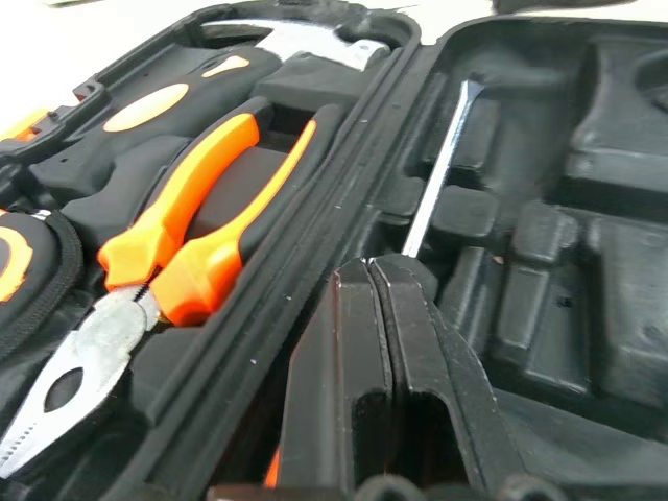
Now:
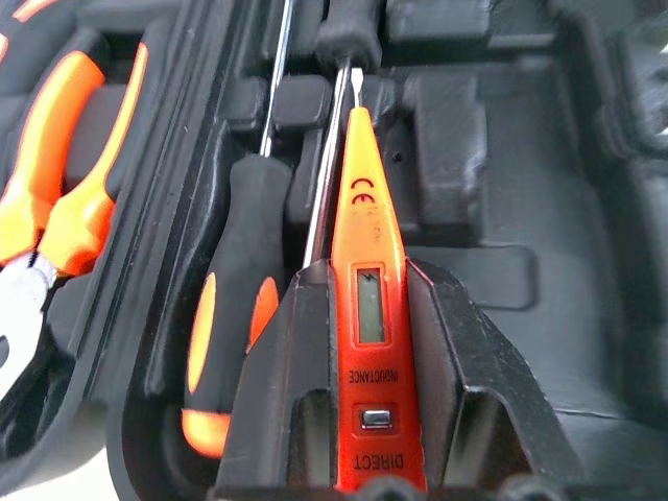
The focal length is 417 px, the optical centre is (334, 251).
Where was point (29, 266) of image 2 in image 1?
[134, 300]
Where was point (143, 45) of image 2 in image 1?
[313, 122]
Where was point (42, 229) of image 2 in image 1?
[161, 265]
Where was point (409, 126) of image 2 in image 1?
[588, 272]
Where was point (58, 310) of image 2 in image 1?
[147, 360]
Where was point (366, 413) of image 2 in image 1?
out of view
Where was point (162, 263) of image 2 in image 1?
[282, 344]
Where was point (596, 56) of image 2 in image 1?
out of view
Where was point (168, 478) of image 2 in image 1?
out of view
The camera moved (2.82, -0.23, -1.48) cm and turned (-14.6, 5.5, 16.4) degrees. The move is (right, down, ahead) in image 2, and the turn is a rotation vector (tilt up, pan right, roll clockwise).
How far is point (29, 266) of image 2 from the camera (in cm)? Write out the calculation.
In image 1: (134, 300)
Lens distortion: small
With the camera's turn undone = (134, 300) rotated by (14.6, -5.5, -16.4) degrees = (94, 257)
Disparity in x = 94 - 29 = 65 px
Pixels from centre = 94 - 334 = -240 px
Depth = (focal length * move right - pixels from centre * move ahead) / disparity = (417 * 2.82 - (-240) * (-1.48)) / 65 = (1175.94 - 355.2) / 65 = 820.74 / 65 = 12.6 cm
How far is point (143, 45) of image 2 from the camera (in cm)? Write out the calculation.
In image 1: (313, 122)
Lens distortion: small
With the camera's turn undone = (313, 122) rotated by (14.6, -5.5, -16.4) degrees = (211, 11)
Disparity in x = 211 - 143 = 68 px
Pixels from centre = 211 - 334 = -123 px
Depth = (focal length * move right - pixels from centre * move ahead) / disparity = (417 * 2.82 - (-123) * (-1.48)) / 68 = (1175.94 - 182.04) / 68 = 993.9 / 68 = 14.6 cm
